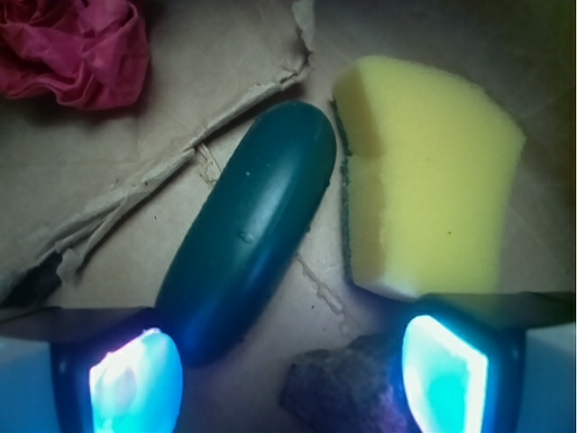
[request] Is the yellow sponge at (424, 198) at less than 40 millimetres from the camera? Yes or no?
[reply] no
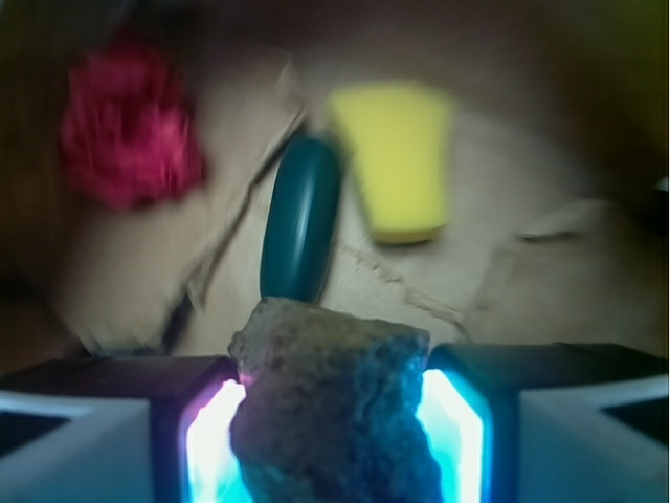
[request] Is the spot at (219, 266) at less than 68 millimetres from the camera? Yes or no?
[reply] no
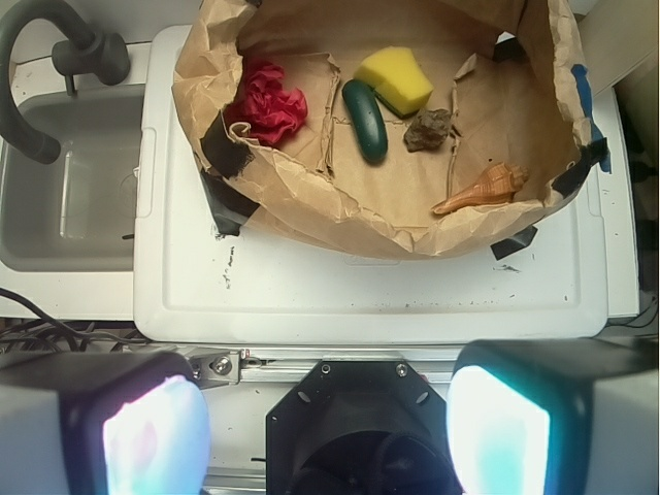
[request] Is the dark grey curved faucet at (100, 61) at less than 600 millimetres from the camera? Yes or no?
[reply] yes
